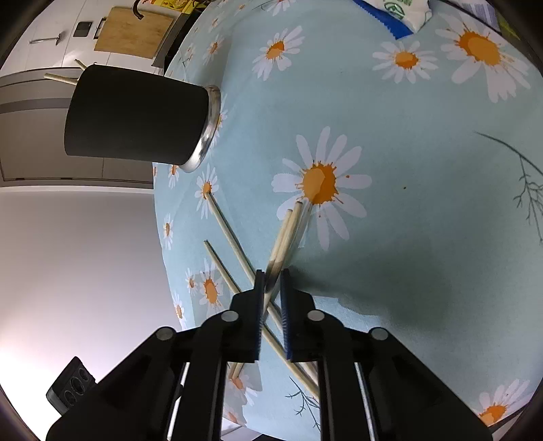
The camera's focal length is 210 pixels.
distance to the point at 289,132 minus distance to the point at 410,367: 8.1 centimeters
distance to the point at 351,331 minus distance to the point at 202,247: -14.2 centimeters
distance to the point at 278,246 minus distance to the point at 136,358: 7.3 centimeters
